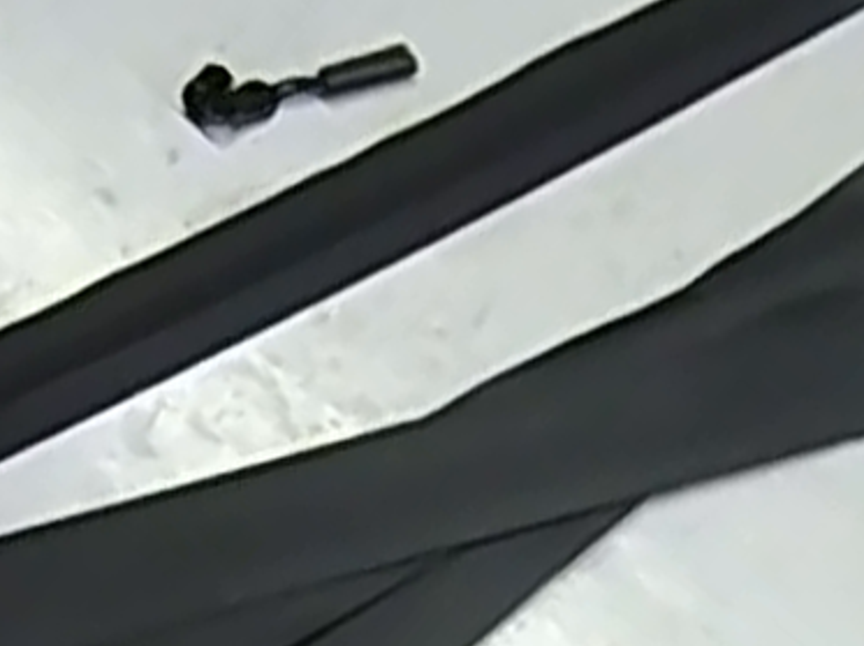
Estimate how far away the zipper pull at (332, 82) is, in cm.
45.4
